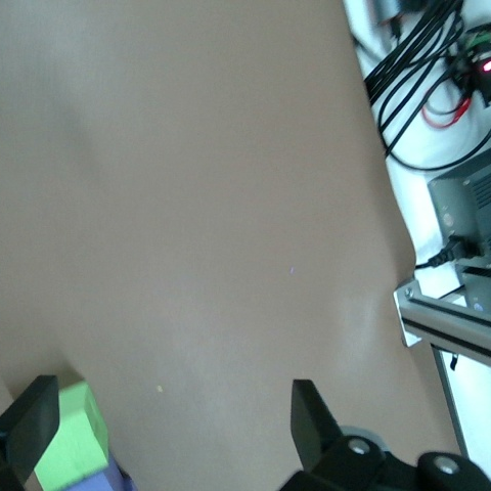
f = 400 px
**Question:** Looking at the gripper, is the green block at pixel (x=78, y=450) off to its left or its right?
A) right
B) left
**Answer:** B)

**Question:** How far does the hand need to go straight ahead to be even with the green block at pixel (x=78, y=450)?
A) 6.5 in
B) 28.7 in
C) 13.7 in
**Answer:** A)

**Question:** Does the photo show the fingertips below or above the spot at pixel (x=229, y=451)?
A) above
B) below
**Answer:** A)

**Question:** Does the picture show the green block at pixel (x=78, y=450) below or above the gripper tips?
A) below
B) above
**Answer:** A)

